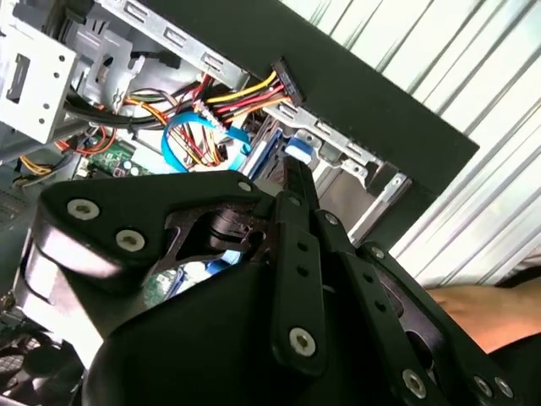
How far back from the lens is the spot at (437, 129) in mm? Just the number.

185

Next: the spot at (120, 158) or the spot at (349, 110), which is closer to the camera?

spot at (349, 110)

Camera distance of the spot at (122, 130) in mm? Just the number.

353

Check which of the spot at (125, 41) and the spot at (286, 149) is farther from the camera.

spot at (125, 41)

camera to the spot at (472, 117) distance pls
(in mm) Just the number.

356

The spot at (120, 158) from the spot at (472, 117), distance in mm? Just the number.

382

